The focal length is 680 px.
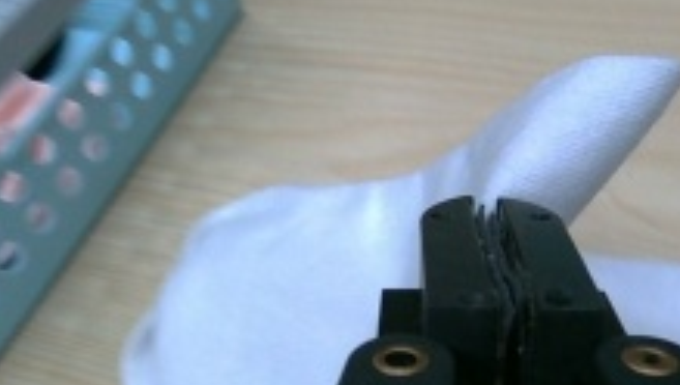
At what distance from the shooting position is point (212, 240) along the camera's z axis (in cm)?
22.5

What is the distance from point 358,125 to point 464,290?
17.3 centimetres

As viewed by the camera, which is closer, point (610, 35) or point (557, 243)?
point (557, 243)

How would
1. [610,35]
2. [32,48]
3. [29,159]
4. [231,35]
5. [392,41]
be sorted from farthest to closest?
[231,35], [392,41], [610,35], [29,159], [32,48]

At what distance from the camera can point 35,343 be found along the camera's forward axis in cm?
22.1

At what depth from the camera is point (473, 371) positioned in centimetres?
7.7

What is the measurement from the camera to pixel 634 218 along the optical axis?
0.648 feet

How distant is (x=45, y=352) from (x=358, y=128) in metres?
0.125

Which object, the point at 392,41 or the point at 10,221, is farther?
the point at 392,41

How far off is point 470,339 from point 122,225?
0.190 m

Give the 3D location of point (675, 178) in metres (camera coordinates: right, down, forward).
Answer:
(0.107, -0.005, 0.203)

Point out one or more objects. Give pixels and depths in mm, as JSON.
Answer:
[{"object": "white sock", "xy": [281, 290], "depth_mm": 206}]

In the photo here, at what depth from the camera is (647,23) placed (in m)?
0.249

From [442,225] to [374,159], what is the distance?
138 millimetres

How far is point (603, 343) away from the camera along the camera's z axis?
7.0 cm

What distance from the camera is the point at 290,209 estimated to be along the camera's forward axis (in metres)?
0.225

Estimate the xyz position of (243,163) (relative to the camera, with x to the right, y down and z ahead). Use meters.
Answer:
(-0.033, -0.010, 0.250)

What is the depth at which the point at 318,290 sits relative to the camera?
204 mm
